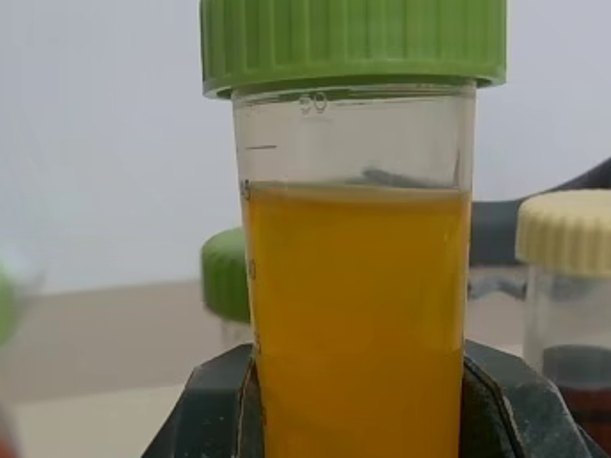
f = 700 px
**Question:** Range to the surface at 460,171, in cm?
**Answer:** around 8.0 centimeters

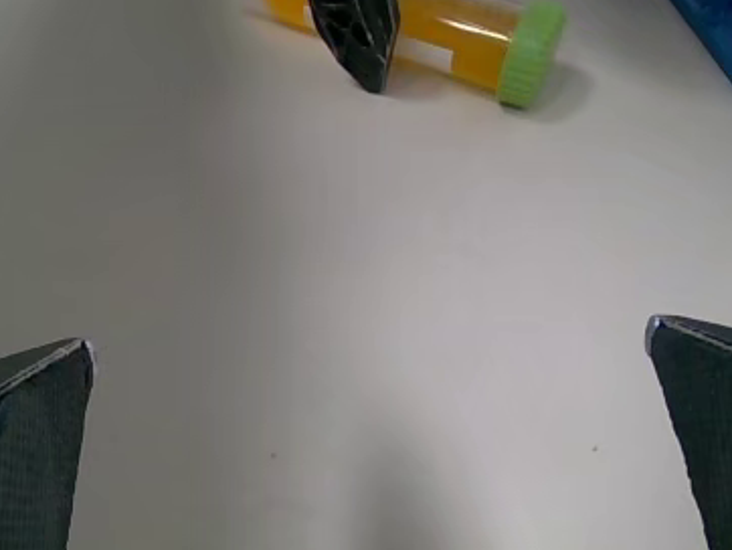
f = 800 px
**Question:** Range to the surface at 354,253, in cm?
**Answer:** around 22.0 centimeters

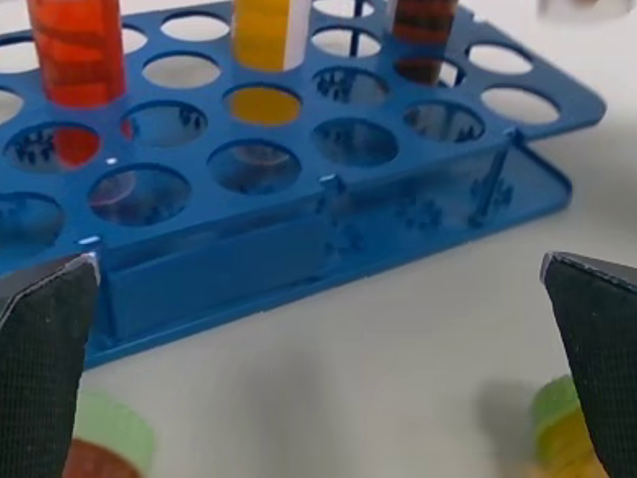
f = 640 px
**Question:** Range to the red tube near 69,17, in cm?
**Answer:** around 18.3 centimeters

